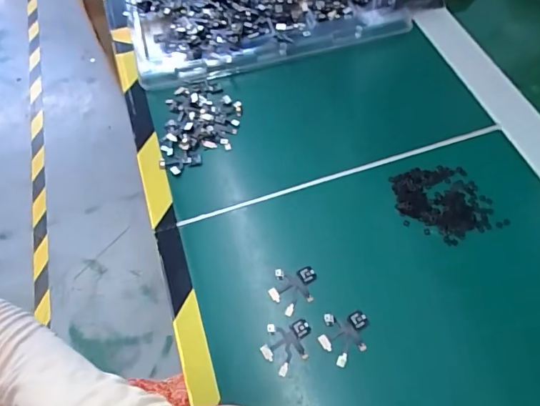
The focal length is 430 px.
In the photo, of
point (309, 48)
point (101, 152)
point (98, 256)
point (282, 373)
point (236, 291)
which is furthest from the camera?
point (101, 152)

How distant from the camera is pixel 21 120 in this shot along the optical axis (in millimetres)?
1539

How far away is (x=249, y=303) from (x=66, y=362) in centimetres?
12.1

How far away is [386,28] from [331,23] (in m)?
0.06

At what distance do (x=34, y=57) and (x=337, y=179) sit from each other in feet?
5.88

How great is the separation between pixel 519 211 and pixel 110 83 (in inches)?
59.89

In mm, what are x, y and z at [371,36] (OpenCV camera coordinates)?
(104, -171, 436)

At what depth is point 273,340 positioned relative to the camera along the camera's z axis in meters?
0.28

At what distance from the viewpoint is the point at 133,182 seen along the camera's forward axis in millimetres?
1396

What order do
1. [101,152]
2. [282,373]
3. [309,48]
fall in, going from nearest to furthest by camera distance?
[282,373], [309,48], [101,152]

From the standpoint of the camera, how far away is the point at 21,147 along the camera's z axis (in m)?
1.45

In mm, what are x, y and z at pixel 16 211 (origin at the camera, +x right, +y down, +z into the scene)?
(-775, 25, 1304)

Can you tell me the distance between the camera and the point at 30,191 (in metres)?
1.33

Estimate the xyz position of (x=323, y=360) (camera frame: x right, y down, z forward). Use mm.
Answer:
(35, 102, 277)

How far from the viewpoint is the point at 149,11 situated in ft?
1.50

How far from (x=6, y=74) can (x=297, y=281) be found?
5.947 feet

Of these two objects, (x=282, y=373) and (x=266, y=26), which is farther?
(x=266, y=26)

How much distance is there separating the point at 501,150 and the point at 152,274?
93.1cm

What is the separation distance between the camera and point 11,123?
152.9 cm

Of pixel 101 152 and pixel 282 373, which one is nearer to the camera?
pixel 282 373

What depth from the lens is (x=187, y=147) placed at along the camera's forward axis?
369 mm

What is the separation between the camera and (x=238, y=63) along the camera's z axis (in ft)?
1.36

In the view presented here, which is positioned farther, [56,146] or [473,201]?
[56,146]
